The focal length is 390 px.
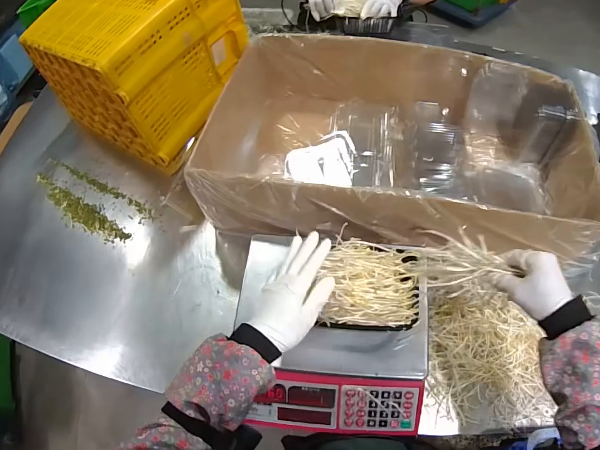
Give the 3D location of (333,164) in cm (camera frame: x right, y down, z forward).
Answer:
(6.9, -12.6, 79.8)

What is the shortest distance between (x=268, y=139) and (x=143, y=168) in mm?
329

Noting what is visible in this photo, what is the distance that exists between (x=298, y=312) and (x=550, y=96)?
70.6cm

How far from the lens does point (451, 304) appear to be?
0.647 m

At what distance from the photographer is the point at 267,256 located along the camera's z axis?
0.631m

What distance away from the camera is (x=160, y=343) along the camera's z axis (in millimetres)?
688

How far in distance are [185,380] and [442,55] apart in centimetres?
80.3

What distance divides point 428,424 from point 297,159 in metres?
0.588

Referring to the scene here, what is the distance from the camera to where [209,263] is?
0.757 m

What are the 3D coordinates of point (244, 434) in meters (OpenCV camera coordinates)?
(-0.076, 0.251, 0.417)

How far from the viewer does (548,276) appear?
365 mm

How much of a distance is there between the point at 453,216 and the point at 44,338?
34.74 inches

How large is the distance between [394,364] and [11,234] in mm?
1019

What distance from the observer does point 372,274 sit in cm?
51.4

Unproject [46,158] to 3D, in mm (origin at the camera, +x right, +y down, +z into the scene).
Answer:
(-770, -199, 968)

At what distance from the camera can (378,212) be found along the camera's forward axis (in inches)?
23.17

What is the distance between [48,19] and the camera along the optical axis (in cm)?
73.1

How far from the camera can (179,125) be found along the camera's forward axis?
31.48 inches
